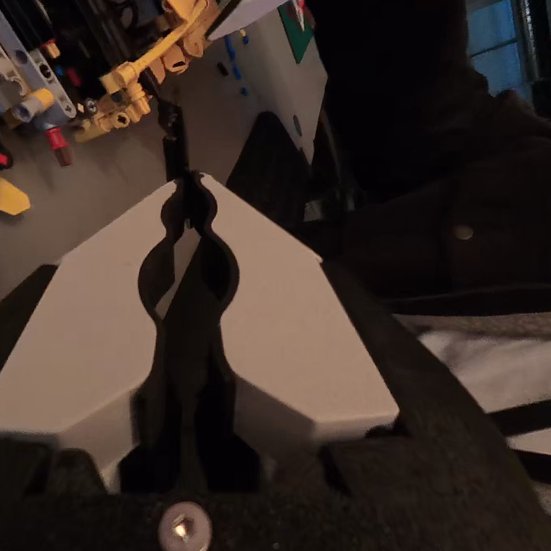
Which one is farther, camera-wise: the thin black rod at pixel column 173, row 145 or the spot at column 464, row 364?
The spot at column 464, row 364
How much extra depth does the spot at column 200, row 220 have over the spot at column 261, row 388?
50 mm
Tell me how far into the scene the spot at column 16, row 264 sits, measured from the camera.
154 mm
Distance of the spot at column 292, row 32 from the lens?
813 mm
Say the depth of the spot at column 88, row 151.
204 mm
